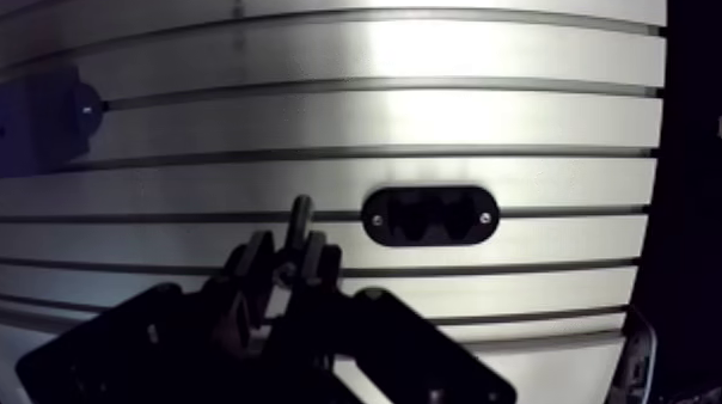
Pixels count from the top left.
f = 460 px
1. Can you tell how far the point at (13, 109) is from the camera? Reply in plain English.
Along the camera's viewing axis, the point at (13, 109) is 0.263 m out.
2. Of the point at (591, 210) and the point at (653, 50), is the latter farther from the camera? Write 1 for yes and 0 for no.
0
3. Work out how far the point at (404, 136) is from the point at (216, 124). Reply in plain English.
The distance from the point at (404, 136) to the point at (216, 124) is 0.141 m.
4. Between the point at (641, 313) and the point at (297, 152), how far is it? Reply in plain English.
Straight-line distance, the point at (297, 152) to the point at (641, 313): 0.352 m.
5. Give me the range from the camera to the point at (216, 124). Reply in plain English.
Looking through the camera, the point at (216, 124) is about 0.332 m away.
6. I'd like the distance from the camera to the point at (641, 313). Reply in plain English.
The point at (641, 313) is at a depth of 0.374 m.
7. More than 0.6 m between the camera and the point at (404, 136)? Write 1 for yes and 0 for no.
0
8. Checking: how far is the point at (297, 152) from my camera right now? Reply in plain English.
The distance between the lens and the point at (297, 152) is 0.343 m.
